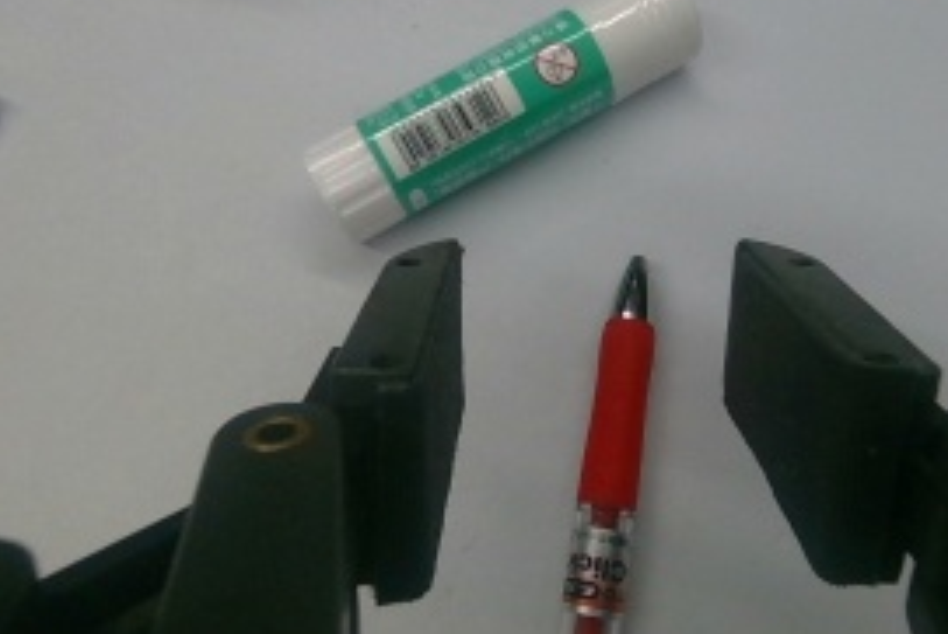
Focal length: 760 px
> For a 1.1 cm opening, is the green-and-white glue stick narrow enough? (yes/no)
no
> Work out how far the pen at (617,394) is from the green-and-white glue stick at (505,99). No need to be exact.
7 cm
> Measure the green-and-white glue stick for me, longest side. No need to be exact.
10 cm
